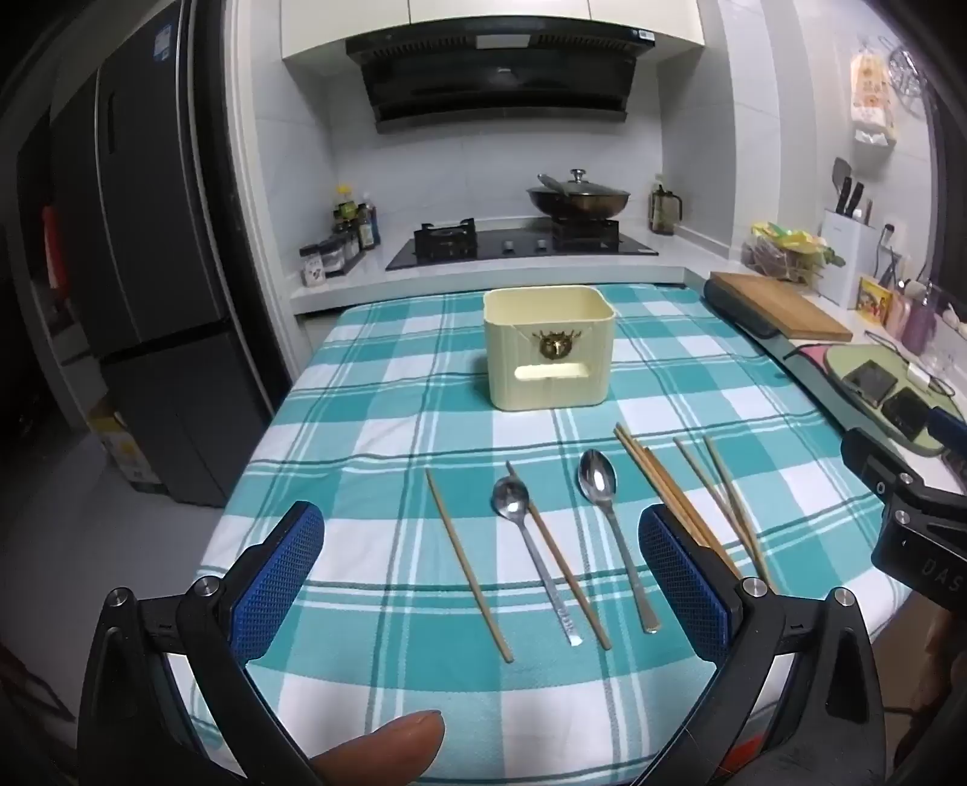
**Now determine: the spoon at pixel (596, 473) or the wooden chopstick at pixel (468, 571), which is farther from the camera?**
spoon

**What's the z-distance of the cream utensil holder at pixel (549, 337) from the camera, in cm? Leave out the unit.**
42.5

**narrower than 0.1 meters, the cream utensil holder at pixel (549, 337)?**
no

